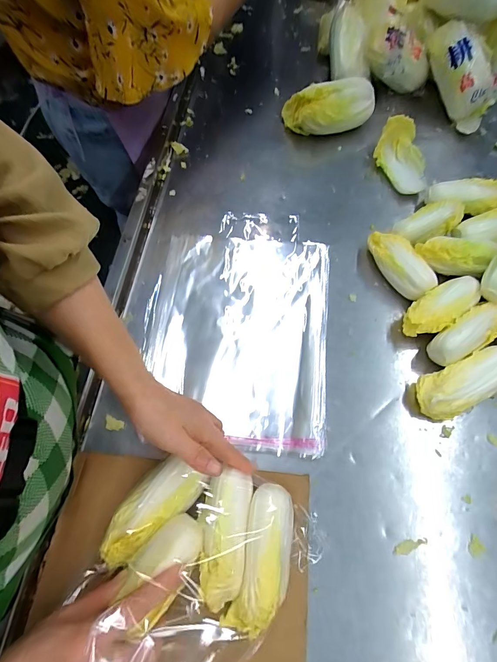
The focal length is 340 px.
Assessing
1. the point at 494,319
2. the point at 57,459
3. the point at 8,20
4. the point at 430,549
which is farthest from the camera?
the point at 8,20

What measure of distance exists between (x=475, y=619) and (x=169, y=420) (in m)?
0.36

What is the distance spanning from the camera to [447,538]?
36.7cm

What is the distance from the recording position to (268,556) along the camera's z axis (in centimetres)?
31.2

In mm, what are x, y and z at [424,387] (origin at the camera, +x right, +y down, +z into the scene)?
(210, 67, 411)

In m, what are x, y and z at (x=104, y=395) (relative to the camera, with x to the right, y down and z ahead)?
(-0.222, 0.099, 0.530)

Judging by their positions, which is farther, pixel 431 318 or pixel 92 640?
pixel 431 318

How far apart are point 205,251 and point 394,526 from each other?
425 millimetres

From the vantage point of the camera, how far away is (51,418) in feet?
1.04

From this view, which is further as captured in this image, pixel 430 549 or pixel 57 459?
pixel 430 549

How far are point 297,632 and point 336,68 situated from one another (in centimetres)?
93.1

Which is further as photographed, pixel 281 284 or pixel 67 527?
pixel 281 284

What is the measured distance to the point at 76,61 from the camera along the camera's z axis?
52.2 cm

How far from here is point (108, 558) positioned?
0.33 m

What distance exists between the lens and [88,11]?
42.3 cm

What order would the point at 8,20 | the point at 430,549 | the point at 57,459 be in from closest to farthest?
1. the point at 57,459
2. the point at 430,549
3. the point at 8,20

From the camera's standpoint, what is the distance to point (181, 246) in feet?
1.71

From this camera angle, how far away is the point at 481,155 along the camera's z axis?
2.015ft

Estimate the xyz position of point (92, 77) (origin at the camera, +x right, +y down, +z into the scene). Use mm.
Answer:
(-237, -386, 522)

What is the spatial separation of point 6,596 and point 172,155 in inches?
24.75

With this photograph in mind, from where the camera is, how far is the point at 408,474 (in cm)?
39.2

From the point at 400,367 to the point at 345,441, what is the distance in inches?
4.90

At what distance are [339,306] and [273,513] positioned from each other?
0.28m
